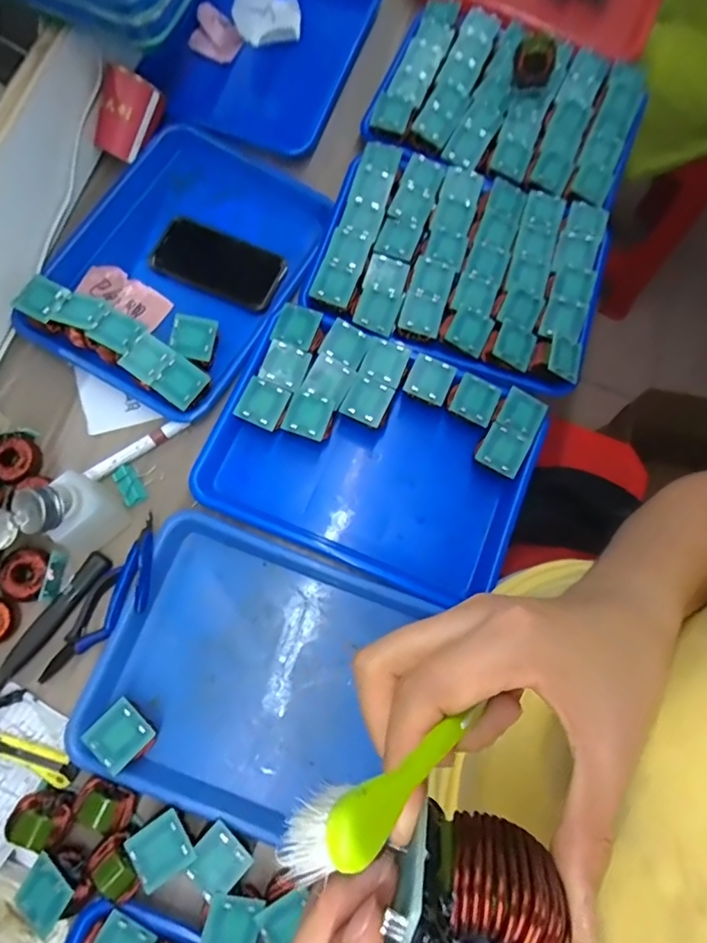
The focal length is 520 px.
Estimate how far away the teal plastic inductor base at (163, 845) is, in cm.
43.4
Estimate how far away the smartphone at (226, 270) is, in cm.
61.5
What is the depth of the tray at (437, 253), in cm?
61.3
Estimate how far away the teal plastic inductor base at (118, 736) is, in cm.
45.2
